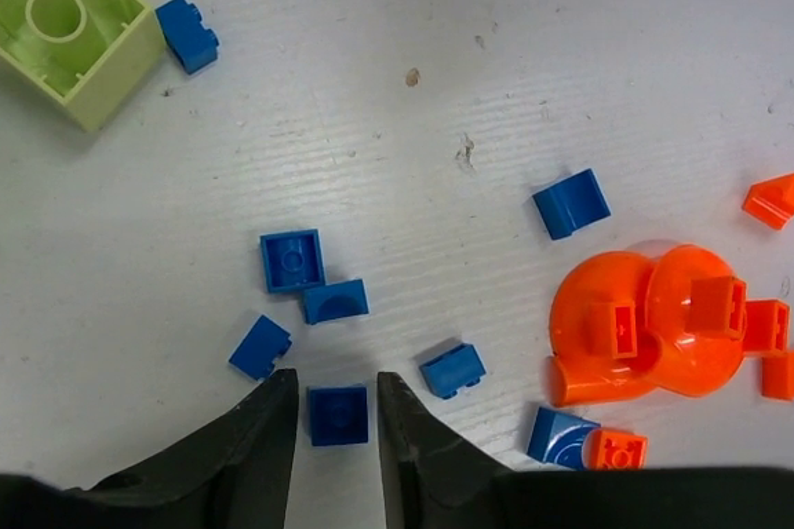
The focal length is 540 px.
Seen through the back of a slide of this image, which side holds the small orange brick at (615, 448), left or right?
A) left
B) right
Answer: A) left
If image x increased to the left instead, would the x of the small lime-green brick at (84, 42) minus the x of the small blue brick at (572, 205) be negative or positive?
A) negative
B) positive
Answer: B) positive
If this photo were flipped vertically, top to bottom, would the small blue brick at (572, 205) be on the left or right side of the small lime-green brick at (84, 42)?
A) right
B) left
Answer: A) right
